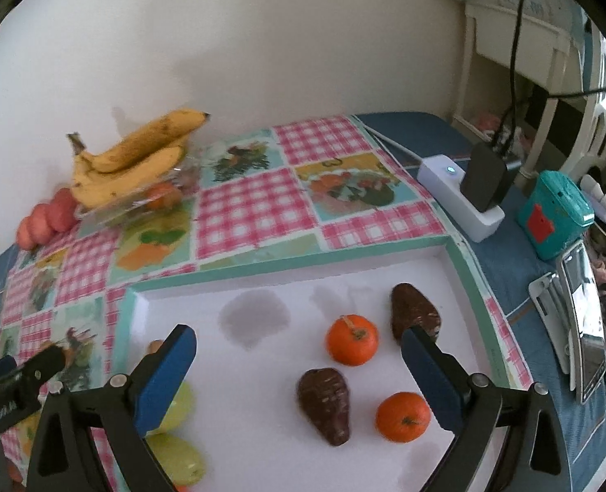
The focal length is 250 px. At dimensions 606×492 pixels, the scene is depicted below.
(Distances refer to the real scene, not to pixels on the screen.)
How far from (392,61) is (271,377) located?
0.506 metres

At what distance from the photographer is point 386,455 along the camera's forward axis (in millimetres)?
125

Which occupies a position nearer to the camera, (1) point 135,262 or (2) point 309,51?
(1) point 135,262

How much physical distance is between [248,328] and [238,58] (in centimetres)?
37.9

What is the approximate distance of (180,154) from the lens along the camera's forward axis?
280 mm

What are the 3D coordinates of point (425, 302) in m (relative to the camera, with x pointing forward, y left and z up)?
(0.166, -0.090, -0.041)

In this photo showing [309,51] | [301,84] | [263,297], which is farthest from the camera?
[301,84]

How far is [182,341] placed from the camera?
8.8cm

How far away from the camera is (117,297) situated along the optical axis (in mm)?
219

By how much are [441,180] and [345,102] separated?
246 mm

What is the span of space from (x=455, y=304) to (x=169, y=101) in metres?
0.469

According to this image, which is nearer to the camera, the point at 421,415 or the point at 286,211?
the point at 421,415

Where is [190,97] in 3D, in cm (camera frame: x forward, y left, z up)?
(32.7, 17.8, 24.2)

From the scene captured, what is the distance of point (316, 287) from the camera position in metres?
0.210

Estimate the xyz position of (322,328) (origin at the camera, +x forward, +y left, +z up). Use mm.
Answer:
(189, -16, -64)

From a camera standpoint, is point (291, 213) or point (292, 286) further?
point (291, 213)

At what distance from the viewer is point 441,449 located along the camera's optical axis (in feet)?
0.391

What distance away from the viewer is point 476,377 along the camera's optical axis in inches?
2.40

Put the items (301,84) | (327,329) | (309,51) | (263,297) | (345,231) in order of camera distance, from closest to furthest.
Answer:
(327,329) → (263,297) → (345,231) → (309,51) → (301,84)

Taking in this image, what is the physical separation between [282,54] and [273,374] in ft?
1.396

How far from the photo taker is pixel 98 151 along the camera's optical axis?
0.326 meters

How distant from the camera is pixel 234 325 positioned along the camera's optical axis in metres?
0.195
